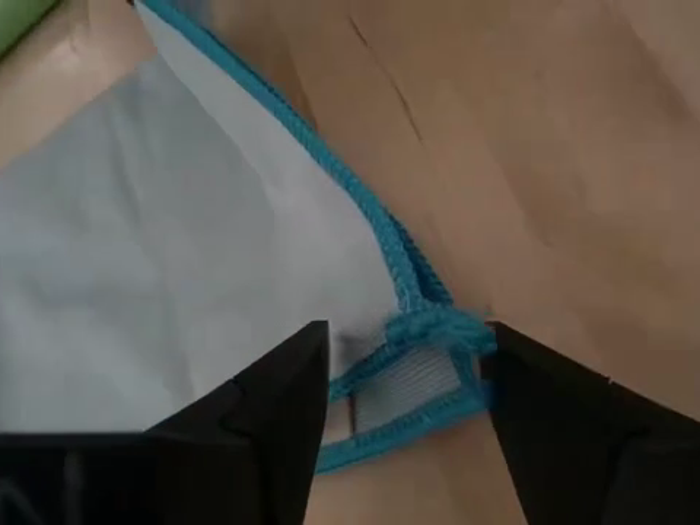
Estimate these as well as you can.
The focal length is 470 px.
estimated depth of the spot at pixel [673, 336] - 4 inches
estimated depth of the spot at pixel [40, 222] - 8 inches
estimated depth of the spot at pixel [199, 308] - 6 inches
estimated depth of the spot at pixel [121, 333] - 7 inches
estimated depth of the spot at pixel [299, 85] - 7 inches
